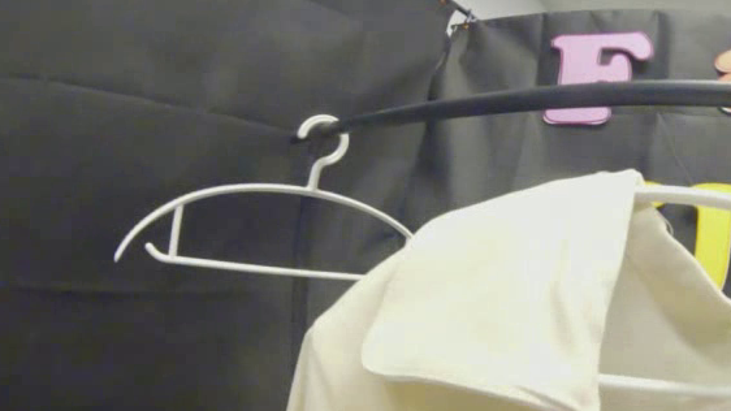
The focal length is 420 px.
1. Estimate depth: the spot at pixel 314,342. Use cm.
15.2 cm
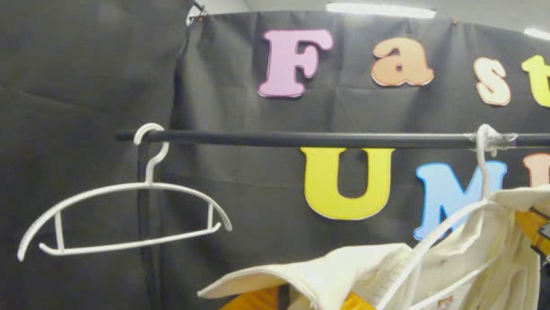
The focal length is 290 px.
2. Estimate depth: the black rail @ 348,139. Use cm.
29.7 cm
